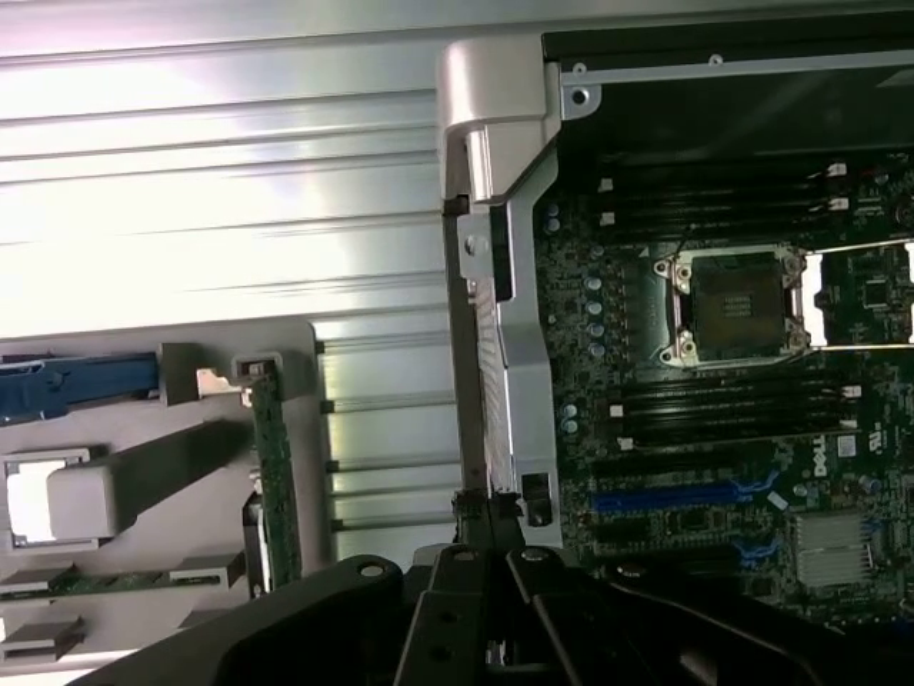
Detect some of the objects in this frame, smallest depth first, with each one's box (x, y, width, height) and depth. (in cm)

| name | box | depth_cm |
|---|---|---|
| blue plastic part | [0, 353, 159, 69] | 23.1 |
| green RAM module | [250, 364, 51, 226] | 30.6 |
| blue plastic part | [733, 539, 47, 24] | 34.5 |
| computer processor | [654, 244, 154, 123] | 35.3 |
| green computer motherboard | [537, 151, 377, 475] | 35.5 |
| blue plastic part | [591, 482, 160, 31] | 35.6 |

